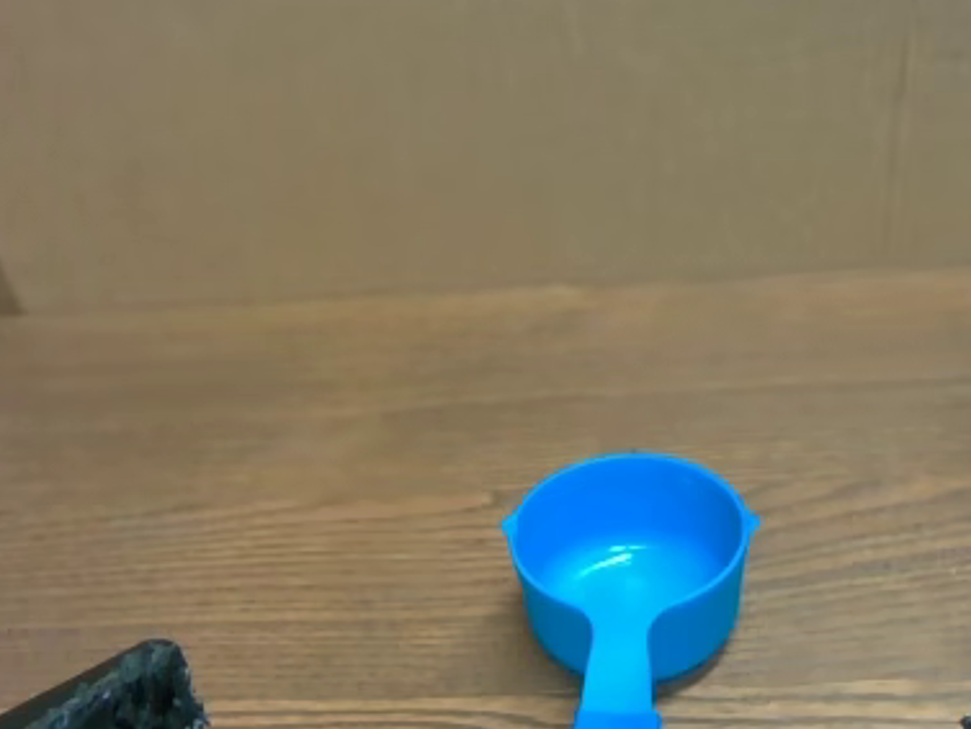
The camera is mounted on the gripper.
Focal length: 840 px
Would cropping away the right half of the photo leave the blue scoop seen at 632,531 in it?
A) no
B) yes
A
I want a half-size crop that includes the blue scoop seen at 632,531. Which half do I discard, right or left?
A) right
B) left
B
